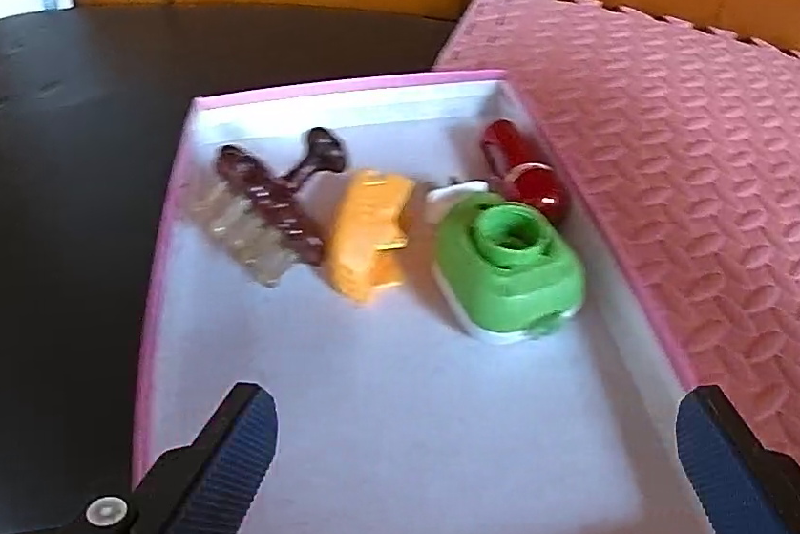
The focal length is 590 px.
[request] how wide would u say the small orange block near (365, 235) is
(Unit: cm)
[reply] Approximately 3.2 cm.
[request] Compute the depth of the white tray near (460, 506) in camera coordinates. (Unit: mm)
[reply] Maybe 186 mm.
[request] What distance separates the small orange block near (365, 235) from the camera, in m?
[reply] Somewhere near 0.239 m.
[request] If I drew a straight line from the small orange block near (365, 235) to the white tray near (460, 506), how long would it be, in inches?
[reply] It's about 4.5 in.
